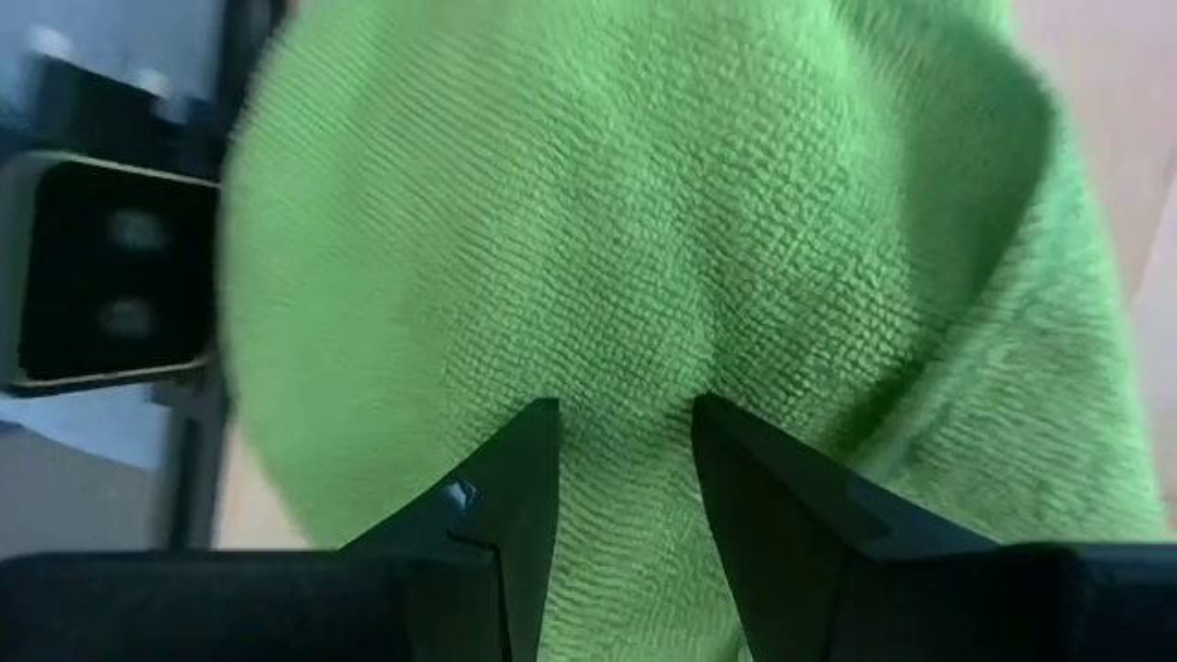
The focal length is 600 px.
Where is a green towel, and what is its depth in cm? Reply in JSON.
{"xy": [626, 239], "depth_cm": 9.9}
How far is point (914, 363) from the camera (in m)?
0.091
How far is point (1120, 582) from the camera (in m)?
0.036
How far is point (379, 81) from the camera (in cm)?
11.5
